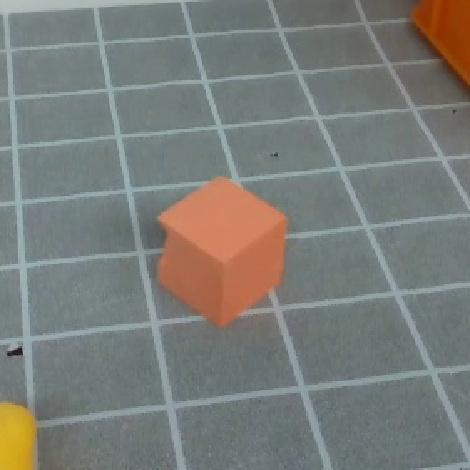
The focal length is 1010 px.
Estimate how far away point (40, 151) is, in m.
0.48
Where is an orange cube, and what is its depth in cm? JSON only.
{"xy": [223, 246], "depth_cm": 37.6}
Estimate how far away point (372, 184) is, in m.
0.46
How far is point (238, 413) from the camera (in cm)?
36.4
